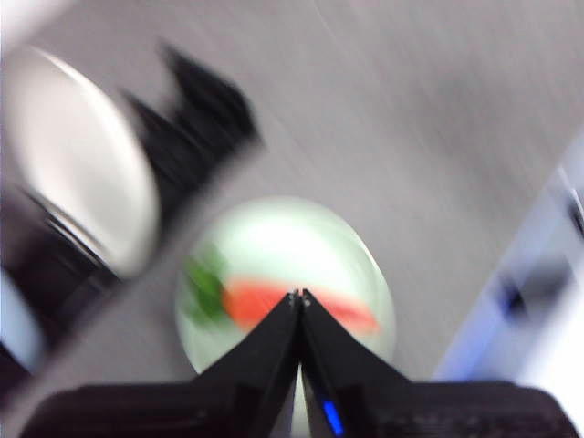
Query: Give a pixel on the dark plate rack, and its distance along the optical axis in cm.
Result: (196, 127), 50.9 cm
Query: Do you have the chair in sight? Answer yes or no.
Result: No.
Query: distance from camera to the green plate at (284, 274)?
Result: It's about 43.3 cm away.
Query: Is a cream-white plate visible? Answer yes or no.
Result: Yes.
